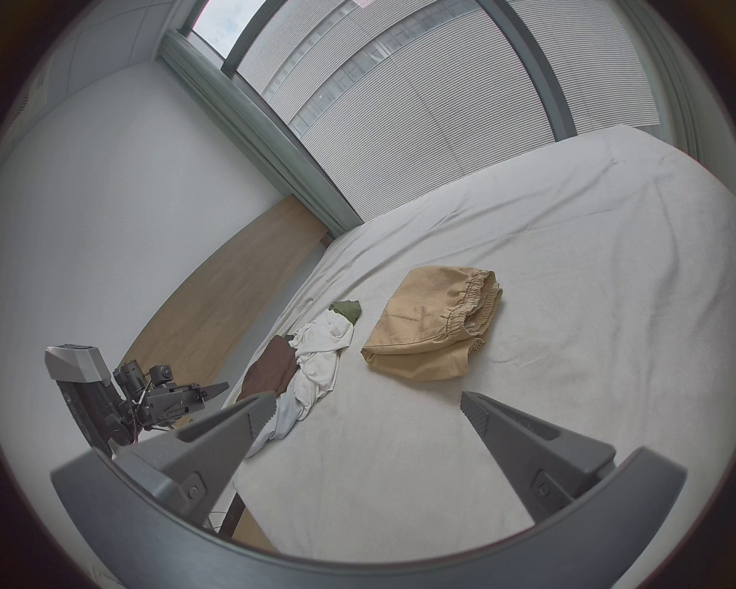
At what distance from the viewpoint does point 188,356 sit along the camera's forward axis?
683mm

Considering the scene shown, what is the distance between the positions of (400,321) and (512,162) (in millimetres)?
910

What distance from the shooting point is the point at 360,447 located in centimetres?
29.1

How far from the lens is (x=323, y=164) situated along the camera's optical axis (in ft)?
3.903

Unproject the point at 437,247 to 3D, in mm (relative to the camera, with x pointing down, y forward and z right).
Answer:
(-138, 551, 206)

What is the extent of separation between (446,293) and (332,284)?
567 millimetres

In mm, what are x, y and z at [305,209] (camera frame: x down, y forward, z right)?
(-613, 1335, -446)

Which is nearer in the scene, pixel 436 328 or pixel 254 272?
pixel 436 328

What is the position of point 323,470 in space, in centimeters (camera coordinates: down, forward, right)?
(32.3, 28.7, -8.0)

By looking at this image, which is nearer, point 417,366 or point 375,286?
point 417,366

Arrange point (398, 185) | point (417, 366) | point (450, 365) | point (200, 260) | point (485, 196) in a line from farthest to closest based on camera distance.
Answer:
point (398, 185)
point (200, 260)
point (485, 196)
point (417, 366)
point (450, 365)

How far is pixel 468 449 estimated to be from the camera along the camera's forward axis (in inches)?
7.80

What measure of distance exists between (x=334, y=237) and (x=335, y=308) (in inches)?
40.08

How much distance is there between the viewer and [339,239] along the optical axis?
1.359 meters

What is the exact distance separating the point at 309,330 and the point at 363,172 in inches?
41.73

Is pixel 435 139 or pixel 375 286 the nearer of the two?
pixel 375 286

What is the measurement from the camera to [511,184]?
0.534 metres

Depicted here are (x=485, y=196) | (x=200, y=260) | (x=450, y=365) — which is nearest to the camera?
(x=450, y=365)

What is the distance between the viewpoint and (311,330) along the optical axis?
1.882ft

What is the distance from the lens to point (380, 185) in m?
1.173

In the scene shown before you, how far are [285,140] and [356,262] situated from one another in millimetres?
955

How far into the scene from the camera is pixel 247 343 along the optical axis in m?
0.909

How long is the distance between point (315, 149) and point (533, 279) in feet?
4.645
